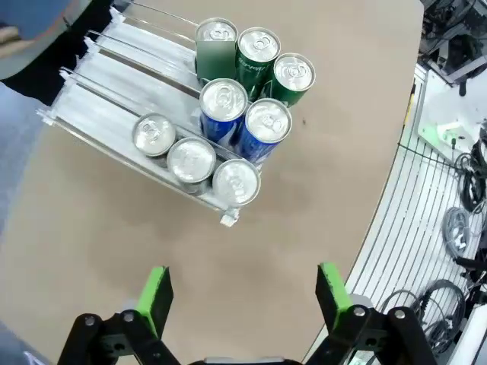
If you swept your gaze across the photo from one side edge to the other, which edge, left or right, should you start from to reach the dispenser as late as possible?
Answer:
right
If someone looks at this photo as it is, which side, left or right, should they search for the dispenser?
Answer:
left
